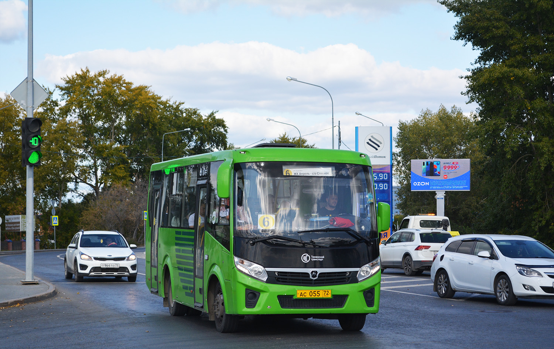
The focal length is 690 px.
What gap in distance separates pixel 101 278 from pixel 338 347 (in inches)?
670

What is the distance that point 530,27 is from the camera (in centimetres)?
3528

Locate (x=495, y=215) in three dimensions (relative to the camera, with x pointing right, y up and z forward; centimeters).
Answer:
(1284, -240, 4056)

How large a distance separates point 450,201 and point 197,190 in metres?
71.0

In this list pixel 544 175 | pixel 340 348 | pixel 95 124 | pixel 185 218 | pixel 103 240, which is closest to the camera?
pixel 340 348

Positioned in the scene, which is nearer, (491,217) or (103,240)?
(103,240)

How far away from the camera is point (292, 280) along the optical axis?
9.77 m

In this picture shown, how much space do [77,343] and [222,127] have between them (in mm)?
69615

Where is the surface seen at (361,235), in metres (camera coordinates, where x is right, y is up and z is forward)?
(1.24, -0.89, 10.16)

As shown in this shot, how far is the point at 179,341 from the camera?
31.9ft

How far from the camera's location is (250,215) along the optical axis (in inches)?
390

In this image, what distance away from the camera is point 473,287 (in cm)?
1602

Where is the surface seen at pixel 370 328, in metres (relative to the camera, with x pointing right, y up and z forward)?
(1.53, -2.50, 11.25)

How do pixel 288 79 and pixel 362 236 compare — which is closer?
pixel 362 236

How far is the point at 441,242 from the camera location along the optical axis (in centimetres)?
2511

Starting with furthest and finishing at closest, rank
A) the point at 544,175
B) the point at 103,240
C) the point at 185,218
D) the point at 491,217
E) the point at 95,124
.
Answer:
the point at 95,124 > the point at 491,217 > the point at 544,175 > the point at 103,240 > the point at 185,218

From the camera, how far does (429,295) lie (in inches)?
698

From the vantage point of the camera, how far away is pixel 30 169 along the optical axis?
61.6 feet

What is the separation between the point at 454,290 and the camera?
1670 cm

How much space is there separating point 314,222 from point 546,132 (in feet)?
86.2

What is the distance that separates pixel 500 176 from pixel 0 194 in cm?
4909

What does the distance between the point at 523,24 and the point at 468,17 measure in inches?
121

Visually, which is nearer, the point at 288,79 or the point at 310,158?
the point at 310,158
